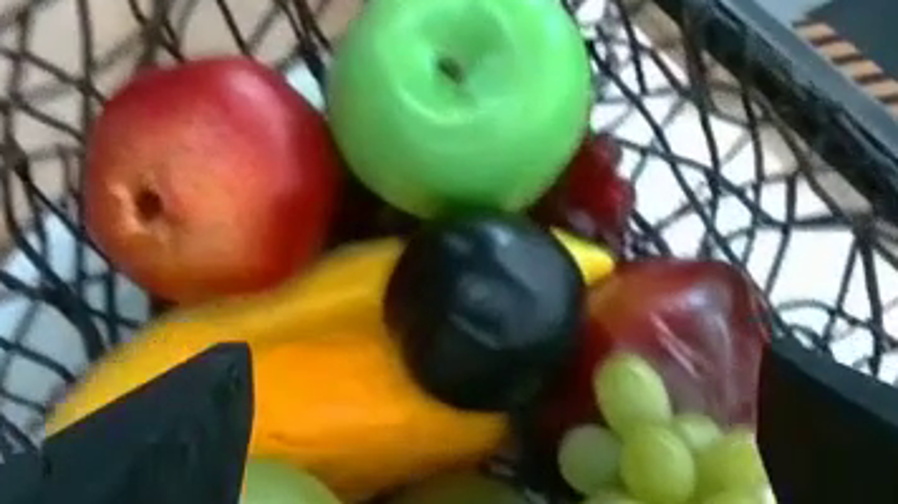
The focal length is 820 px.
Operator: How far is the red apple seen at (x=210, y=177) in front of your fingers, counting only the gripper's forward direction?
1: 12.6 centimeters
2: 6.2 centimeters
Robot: 1
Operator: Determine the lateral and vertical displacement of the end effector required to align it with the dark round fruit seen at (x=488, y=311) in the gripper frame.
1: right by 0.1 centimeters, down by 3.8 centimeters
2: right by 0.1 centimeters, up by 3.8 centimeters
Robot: 1
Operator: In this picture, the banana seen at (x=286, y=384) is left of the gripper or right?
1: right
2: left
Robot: 2
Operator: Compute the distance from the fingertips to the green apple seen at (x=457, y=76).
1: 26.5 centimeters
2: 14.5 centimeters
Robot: 2
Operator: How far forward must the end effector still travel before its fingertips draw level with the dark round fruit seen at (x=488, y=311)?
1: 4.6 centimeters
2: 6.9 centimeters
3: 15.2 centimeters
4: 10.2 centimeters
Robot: 4
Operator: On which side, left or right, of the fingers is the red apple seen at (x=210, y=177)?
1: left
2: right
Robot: 1
